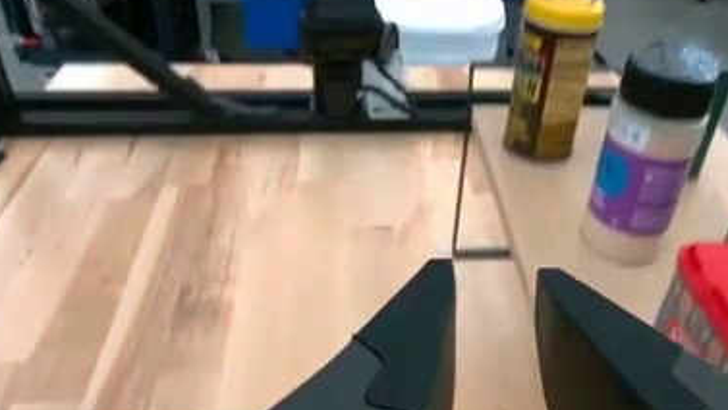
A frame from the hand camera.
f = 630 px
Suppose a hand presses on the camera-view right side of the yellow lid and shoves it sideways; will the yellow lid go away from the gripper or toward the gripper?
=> toward the gripper
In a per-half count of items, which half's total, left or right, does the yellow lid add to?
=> right
